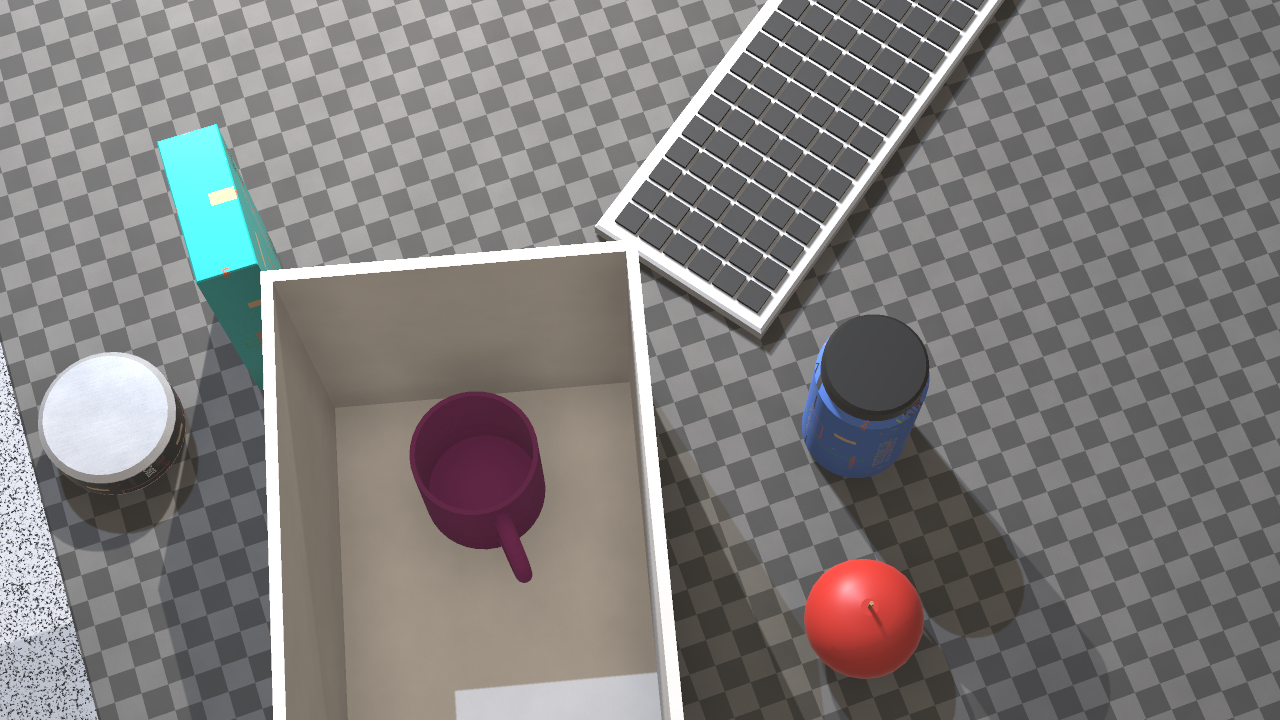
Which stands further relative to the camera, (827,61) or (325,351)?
(827,61)

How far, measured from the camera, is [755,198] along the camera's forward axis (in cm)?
126.5

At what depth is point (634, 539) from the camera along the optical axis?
1.205 m

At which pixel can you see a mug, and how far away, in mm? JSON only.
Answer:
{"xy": [480, 472], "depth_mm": 1215}

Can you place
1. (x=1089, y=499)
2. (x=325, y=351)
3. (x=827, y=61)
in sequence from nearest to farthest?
(x=325, y=351) < (x=1089, y=499) < (x=827, y=61)

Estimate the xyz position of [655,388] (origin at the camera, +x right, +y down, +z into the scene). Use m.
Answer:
(0.010, 0.018, 1.241)

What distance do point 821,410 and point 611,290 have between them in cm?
14.9

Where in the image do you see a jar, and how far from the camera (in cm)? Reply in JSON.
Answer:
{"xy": [865, 395], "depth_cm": 110.4}

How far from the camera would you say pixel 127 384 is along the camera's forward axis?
1.206 meters

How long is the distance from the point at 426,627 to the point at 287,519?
202 mm

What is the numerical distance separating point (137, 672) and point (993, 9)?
0.703 meters

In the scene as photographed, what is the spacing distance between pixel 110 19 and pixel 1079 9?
0.661 metres

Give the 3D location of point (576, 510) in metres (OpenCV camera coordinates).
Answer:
(-0.039, 0.094, 1.211)

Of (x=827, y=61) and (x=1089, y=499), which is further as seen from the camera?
(x=827, y=61)

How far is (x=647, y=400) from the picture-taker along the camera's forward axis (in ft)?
3.302

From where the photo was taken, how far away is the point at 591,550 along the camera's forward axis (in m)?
1.203

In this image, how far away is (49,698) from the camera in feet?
6.631

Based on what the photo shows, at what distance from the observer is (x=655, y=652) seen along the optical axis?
1.174 m

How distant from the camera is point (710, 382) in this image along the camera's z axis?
1.242 metres
